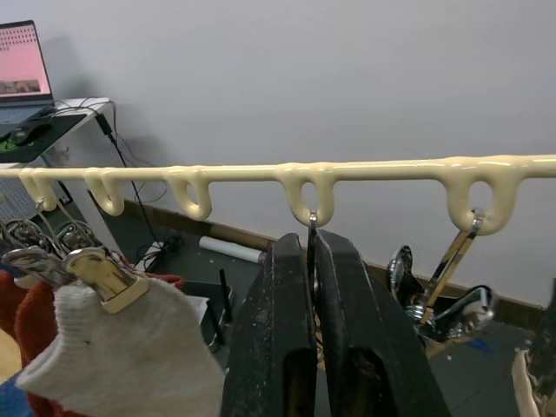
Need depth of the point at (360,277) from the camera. 7.4 cm
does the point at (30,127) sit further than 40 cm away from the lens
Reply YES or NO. YES
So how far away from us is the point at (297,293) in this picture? 7.0 cm
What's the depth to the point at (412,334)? 6.5 cm
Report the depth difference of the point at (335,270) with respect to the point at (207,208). -5.5 cm
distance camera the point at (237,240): 122.3 cm
